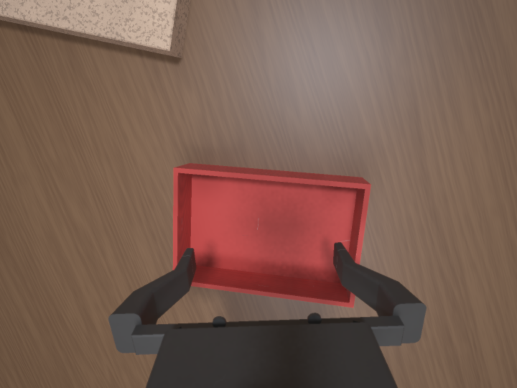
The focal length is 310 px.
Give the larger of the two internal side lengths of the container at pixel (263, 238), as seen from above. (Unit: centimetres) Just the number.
11.4

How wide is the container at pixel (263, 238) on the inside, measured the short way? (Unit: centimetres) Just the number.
7.4

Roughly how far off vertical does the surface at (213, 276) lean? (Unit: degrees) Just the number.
0

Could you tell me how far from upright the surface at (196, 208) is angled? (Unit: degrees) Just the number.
90

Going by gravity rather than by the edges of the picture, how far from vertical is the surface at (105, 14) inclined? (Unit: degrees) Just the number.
90

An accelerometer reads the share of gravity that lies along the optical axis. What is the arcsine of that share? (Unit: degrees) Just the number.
76

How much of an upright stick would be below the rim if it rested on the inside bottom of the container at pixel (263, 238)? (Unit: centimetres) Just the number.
2.5

